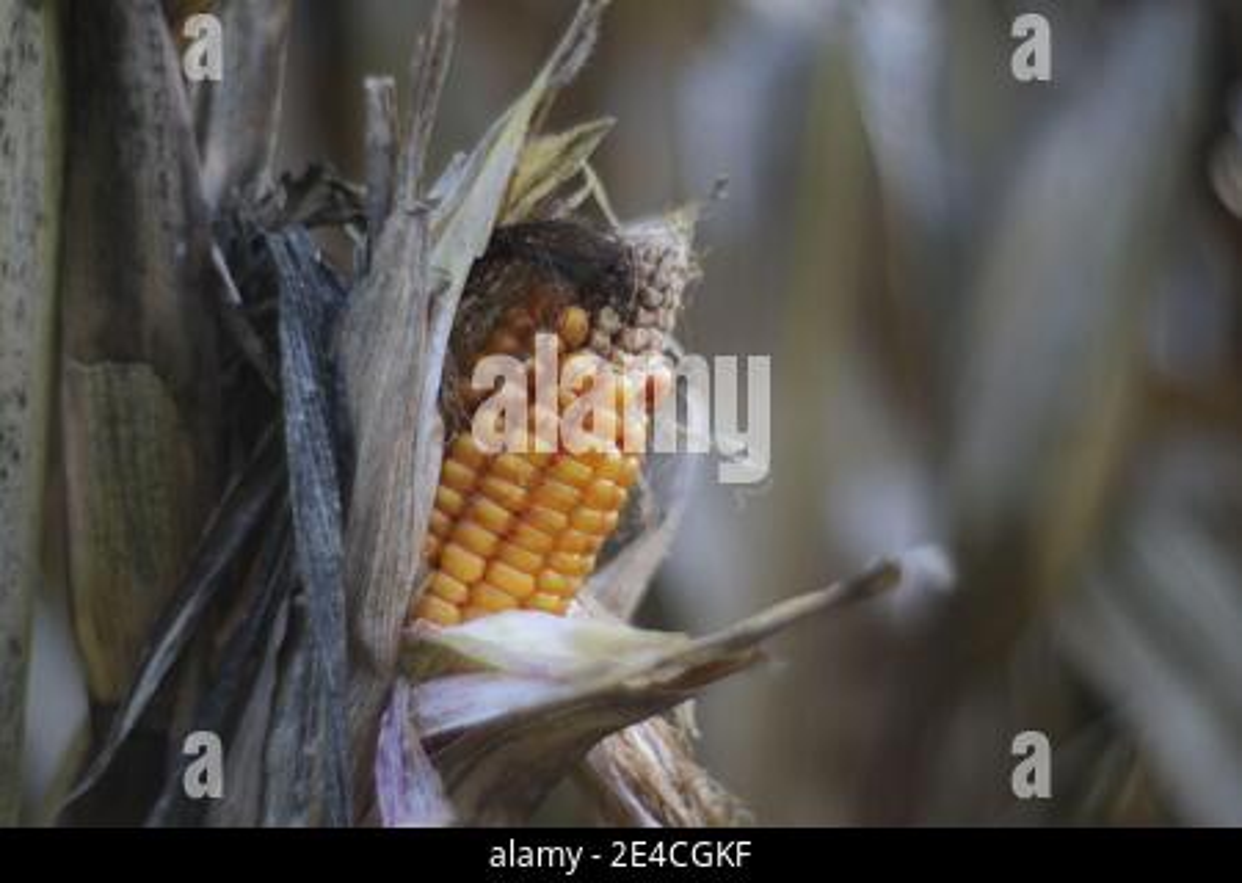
- Give me the range from the camera to the corn cob. I need it in centimeters. Answer in a sentence.
- Seen from the camera, the corn cob lies at a depth of 71.0 cm.
- Along the viewing direction, how far away is the spot at 1003,365? I need it in centimeters. Answer in a sentence.
- The spot at 1003,365 has a depth from the camera of 80.6 cm.
- Let me know whether the spot at 950,390 is farther from the camera than 170 cm. (Y/N)
- N
- Camera distance of the spot at 155,613? I need it in centimeters. Answer in a sentence.
- The spot at 155,613 has a depth from the camera of 74.0 cm.
- How far off is the corn cob @ 547,492 from the spot at 1003,365? I need it in centimeters. Answer in a sentence.
- As the crow flies, the spot at 1003,365 to the corn cob @ 547,492 is 17.9 cm.
- Estimate depth: the spot at 202,335. I need it in centimeters. Answer in a sentence.
- Looking through the camera, the spot at 202,335 is about 73.7 cm away.
